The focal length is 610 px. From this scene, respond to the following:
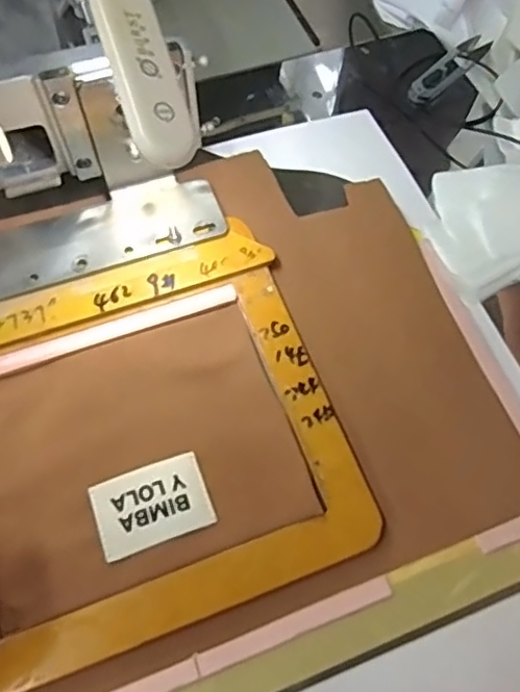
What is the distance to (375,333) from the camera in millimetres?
379

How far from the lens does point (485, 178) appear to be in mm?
425

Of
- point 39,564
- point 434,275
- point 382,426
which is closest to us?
point 39,564

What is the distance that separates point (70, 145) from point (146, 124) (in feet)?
0.444

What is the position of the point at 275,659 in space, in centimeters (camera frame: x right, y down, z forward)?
(0.8, 15.1, 30.3)

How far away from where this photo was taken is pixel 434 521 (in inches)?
13.00

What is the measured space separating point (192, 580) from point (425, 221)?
27.0 centimetres

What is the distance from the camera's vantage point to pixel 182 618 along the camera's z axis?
30.6 cm

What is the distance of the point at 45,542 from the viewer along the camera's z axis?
323 millimetres

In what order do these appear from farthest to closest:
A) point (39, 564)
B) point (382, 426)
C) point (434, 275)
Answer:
1. point (434, 275)
2. point (382, 426)
3. point (39, 564)

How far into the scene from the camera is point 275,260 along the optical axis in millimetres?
397

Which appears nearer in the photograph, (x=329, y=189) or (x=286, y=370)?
(x=286, y=370)

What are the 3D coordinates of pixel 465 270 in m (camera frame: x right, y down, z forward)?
(0.134, -0.050, 0.395)

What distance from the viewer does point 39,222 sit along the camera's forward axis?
15.90 inches

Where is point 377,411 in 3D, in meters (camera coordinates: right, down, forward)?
(0.069, 0.038, 0.359)

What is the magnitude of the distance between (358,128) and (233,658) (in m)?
0.360

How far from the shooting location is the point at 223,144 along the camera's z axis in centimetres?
45.0

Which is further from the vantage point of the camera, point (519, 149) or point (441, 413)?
point (519, 149)

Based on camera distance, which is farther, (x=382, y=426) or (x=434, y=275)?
(x=434, y=275)

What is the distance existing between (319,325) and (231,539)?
136 mm

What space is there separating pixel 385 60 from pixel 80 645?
0.469m

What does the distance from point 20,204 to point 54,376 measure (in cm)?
12.1

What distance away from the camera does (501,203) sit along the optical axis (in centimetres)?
41.2
